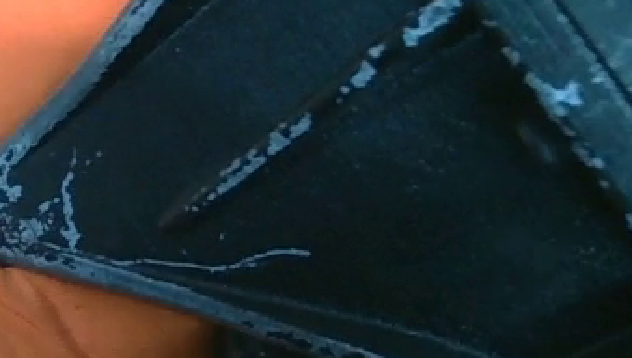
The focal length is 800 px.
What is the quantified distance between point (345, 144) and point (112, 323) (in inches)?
1.72

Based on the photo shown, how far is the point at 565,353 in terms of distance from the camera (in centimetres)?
8.8

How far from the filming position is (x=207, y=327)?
11.6 cm

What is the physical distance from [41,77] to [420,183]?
0.056 m

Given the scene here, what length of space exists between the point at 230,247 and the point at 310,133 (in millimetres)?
19

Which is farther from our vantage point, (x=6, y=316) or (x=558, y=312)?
(x=6, y=316)

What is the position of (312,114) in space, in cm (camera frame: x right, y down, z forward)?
(-0.1, -0.7, 8.8)

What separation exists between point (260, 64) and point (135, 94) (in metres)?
0.018

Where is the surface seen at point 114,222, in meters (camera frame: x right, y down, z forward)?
(-0.027, 0.006, 0.104)

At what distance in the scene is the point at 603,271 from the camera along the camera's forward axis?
0.278ft

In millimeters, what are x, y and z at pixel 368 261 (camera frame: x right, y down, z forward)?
(5, 9, 93)

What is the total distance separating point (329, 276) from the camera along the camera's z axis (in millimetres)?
95

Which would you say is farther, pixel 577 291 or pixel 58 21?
pixel 58 21

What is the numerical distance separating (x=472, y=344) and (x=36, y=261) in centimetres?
5.8

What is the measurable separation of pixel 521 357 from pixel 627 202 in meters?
0.025

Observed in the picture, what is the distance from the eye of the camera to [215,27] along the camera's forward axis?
3.66 inches

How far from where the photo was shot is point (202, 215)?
98 mm

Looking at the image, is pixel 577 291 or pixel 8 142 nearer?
pixel 577 291

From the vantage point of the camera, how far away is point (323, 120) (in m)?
0.089

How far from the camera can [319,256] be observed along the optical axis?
94mm

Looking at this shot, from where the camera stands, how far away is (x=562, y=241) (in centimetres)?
8.5
